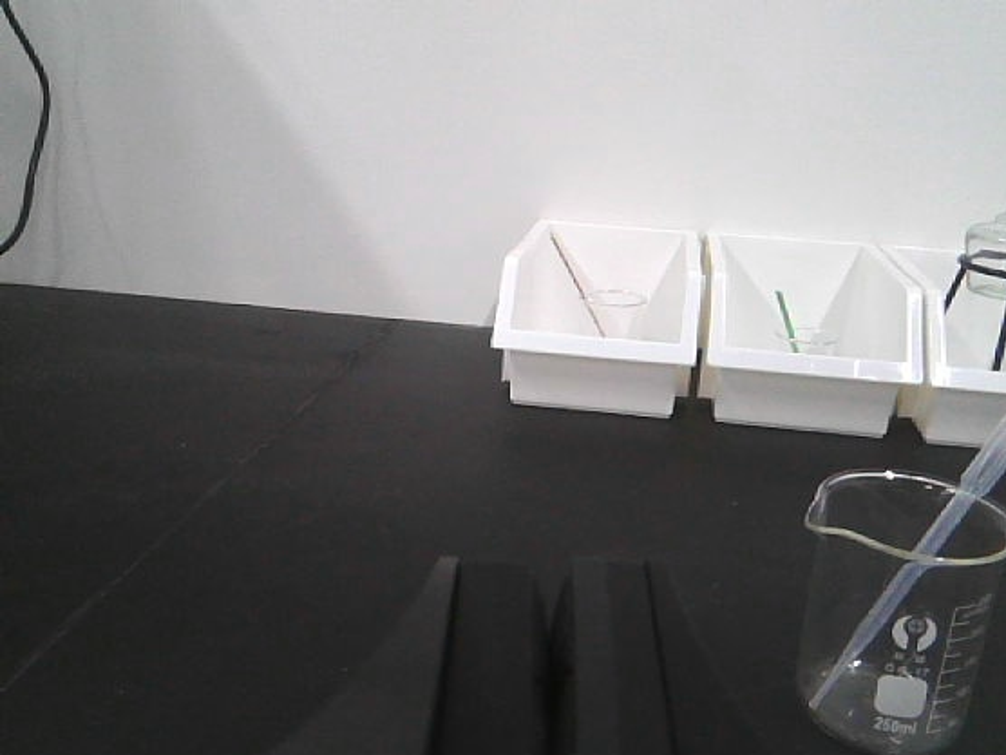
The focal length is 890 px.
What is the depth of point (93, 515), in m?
0.526
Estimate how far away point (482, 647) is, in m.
0.096
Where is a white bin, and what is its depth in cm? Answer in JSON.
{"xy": [838, 384], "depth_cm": 67.5}
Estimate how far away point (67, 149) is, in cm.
88.4
